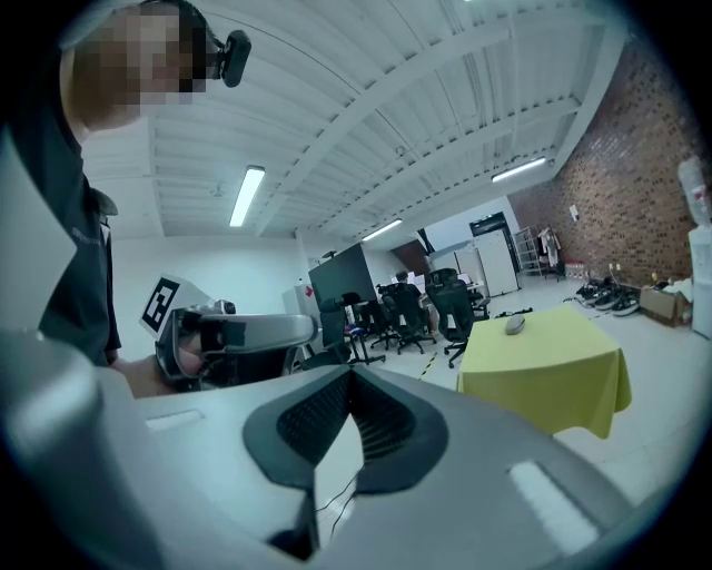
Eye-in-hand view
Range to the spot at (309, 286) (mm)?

Maybe 2920 mm.

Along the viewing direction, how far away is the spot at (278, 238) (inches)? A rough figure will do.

Depth: 133 in.

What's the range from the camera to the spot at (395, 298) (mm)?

Somewhere near 2552 mm.

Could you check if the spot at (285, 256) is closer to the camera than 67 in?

No

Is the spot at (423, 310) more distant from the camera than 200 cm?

Yes

